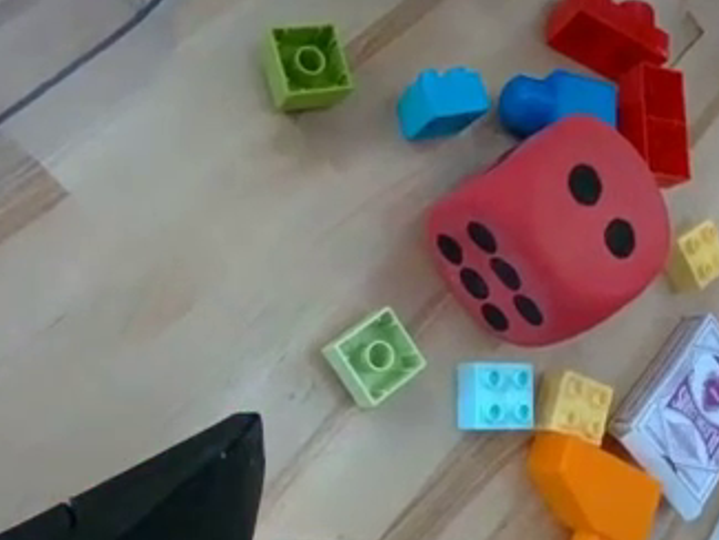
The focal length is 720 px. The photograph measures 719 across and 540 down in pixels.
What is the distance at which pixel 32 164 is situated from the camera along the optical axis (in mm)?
302

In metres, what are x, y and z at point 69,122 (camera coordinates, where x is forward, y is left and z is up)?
(0.310, 0.117, 0.059)

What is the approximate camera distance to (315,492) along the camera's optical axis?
314mm

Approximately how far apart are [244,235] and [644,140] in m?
0.212

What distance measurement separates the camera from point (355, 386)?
0.308 metres

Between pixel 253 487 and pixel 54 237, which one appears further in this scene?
pixel 54 237

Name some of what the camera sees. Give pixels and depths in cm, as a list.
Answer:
- scattered small plastic blocks (372, 352): 32.0 cm
- red soft die (549, 226): 28.6 cm

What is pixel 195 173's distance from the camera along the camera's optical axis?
323mm

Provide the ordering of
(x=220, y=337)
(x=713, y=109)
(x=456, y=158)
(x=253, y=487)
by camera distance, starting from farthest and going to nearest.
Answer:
(x=713, y=109) > (x=456, y=158) > (x=220, y=337) > (x=253, y=487)

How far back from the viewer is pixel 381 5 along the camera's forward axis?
1.219 feet

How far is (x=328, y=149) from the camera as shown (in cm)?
34.7

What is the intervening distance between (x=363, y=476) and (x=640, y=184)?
180mm

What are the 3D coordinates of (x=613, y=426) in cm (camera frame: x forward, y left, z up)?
(36.4, -13.5, -8.3)

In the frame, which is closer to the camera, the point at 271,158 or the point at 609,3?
the point at 271,158

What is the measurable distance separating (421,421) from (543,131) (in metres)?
0.144

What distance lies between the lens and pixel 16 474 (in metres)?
0.279

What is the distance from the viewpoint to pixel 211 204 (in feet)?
1.060

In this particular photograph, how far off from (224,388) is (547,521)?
0.175 meters
